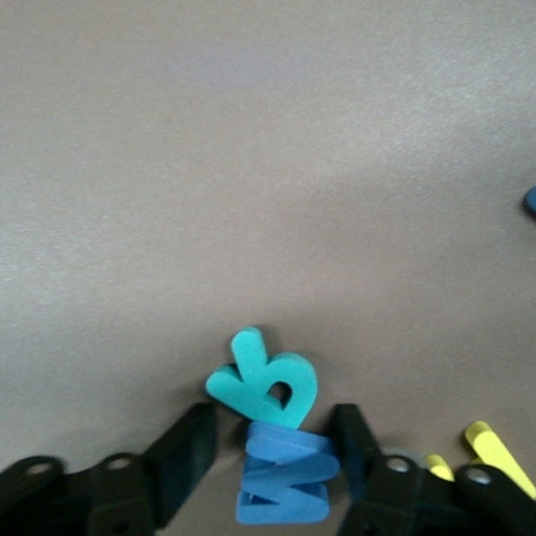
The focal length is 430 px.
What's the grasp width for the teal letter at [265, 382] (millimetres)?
29
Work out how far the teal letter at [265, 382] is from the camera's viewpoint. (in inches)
5.6
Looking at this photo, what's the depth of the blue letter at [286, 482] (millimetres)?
141
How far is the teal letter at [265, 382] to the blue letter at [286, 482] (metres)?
0.034
